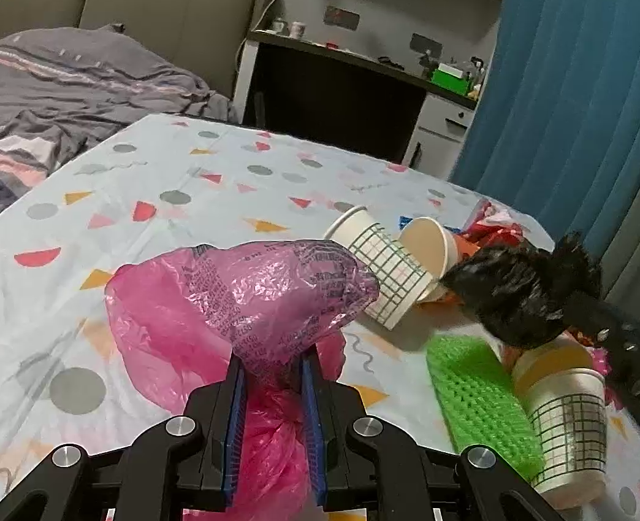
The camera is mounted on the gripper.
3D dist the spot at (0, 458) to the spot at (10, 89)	1.50 metres
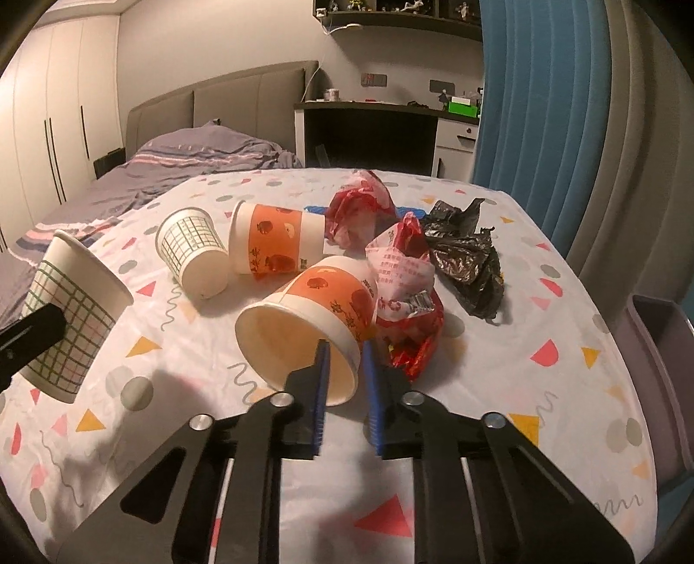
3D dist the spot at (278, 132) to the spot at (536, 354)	1.71 metres
